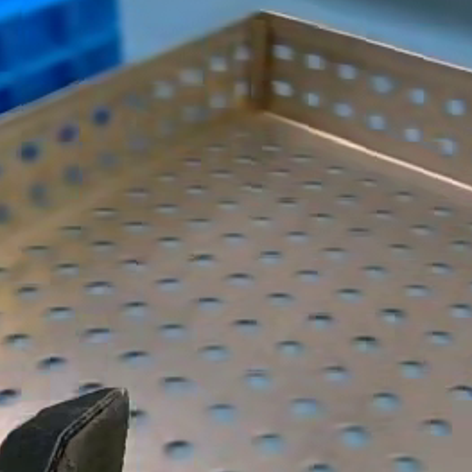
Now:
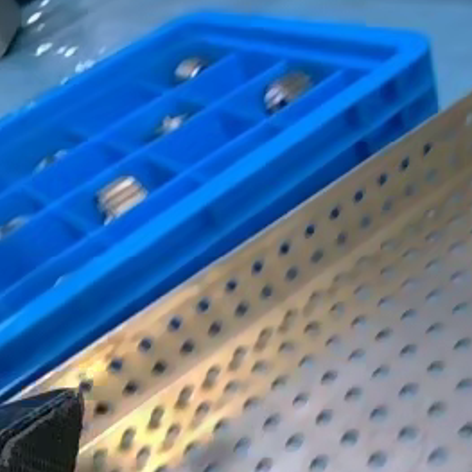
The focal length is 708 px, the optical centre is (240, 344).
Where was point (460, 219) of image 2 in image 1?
[147, 223]
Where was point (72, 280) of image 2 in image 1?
out of view
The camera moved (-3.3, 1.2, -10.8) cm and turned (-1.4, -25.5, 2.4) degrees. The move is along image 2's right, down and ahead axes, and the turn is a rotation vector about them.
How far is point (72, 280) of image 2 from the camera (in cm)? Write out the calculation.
Same point in image 1: out of view, so can't triangulate
Estimated depth: about 27.9 cm
